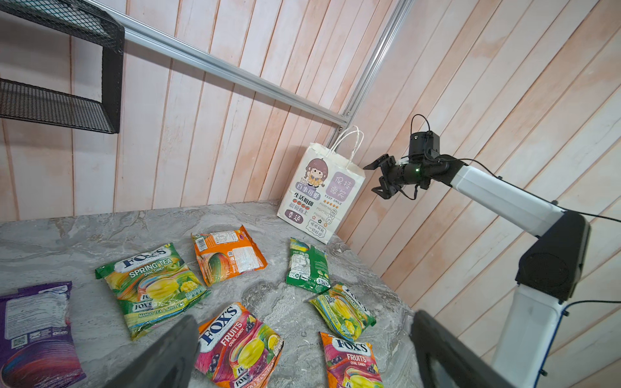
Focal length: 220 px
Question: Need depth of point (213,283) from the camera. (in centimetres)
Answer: 47.1cm.

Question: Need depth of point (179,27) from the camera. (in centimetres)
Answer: 41.8cm.

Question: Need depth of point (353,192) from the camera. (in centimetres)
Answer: 70.3cm.

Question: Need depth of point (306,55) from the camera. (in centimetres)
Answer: 63.1cm.

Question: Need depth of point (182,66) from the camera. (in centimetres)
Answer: 45.2cm.

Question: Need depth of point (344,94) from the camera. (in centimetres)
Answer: 81.9cm.

